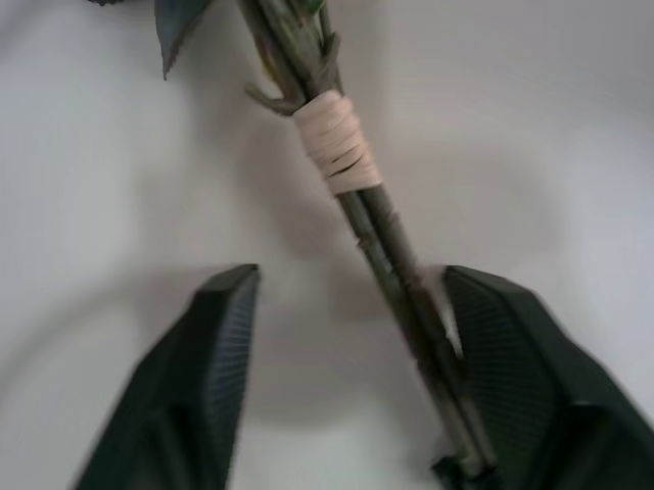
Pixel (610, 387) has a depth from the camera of 6 centimetres.
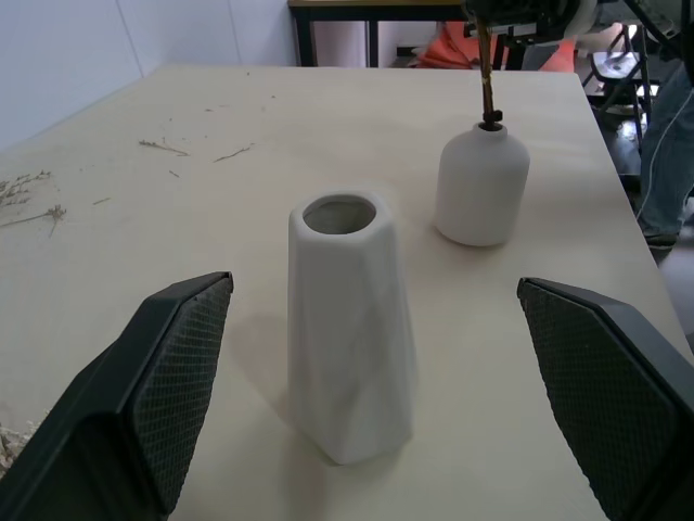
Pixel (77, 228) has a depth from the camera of 38 centimetres.
